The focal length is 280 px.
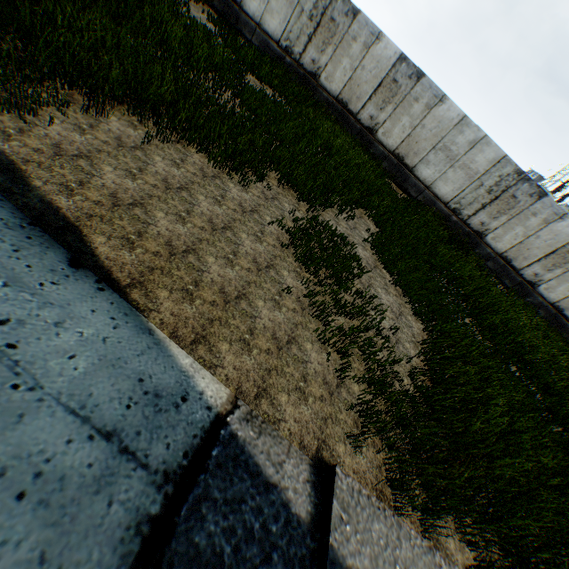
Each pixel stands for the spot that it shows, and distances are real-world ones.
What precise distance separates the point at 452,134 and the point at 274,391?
1408 centimetres

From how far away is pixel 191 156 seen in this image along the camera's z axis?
559cm

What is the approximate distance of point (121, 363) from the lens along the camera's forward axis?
2.64 meters

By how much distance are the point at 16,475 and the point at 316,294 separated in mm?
4275

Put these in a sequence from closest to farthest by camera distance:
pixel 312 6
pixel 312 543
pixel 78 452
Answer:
pixel 78 452
pixel 312 543
pixel 312 6

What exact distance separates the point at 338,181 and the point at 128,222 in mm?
6553

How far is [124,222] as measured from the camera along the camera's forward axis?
3.81 metres

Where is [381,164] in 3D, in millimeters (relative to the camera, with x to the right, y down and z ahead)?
(4686, -5799, 13695)

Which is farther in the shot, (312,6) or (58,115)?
(312,6)

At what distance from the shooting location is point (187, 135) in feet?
19.5

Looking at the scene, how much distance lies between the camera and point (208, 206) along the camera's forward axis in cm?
500

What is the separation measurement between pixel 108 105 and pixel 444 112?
13007 millimetres

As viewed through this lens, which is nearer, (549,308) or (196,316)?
(196,316)

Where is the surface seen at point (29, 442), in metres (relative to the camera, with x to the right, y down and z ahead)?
(-1.65, 1.02, 1.84)

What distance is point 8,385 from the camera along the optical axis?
1.98 m

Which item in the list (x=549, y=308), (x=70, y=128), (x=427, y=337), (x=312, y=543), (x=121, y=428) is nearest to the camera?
(x=121, y=428)

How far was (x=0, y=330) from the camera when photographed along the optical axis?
7.16 feet

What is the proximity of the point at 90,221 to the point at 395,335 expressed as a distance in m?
5.68

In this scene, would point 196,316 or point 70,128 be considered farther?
point 70,128

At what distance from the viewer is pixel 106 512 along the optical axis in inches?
72.7

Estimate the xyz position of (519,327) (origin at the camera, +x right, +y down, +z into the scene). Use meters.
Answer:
(9.21, 1.69, 11.14)

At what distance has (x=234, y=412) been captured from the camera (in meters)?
3.10

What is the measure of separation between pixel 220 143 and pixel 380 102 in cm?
1025
